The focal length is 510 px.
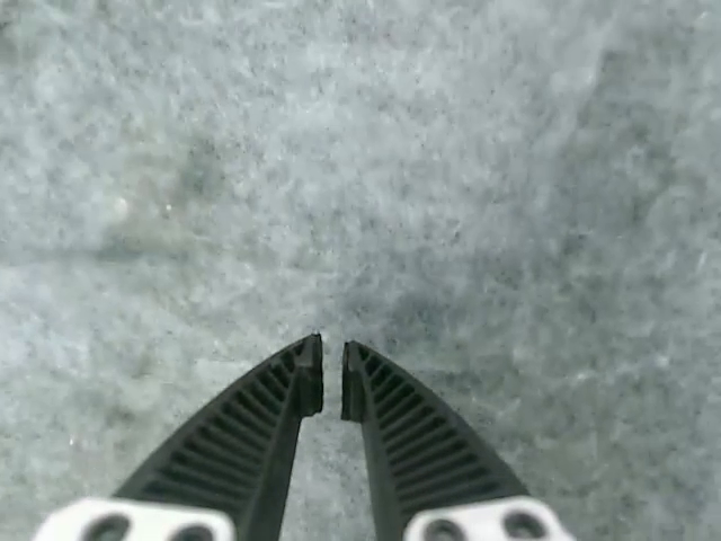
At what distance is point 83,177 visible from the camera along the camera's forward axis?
0.153m

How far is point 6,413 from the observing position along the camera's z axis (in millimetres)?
146

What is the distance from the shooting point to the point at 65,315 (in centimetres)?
14.8

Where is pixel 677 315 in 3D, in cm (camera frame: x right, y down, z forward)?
(8.1, 1.2, 13.4)

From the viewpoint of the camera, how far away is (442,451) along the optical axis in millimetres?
92

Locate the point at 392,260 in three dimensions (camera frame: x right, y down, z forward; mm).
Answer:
(6, -3, 143)

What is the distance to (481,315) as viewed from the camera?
139 mm

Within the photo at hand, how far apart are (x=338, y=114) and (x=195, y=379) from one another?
0.283 feet

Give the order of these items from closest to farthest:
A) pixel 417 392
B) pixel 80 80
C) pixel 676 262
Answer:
pixel 417 392
pixel 676 262
pixel 80 80

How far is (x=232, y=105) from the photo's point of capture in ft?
0.499

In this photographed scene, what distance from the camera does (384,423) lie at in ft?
0.332

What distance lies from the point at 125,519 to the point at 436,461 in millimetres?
50

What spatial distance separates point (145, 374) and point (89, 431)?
0.022 meters

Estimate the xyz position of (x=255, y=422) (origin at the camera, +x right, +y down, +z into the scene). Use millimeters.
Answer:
(-22, 29, 97)

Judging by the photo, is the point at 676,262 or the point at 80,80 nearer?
the point at 676,262

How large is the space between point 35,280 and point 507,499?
0.144 meters

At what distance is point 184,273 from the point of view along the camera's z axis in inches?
5.79

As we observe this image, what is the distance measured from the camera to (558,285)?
138mm

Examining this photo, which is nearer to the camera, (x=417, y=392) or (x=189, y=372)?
(x=417, y=392)

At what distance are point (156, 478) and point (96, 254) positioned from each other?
92mm

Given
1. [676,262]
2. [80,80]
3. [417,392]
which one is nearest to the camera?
[417,392]

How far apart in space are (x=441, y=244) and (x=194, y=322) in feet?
0.241
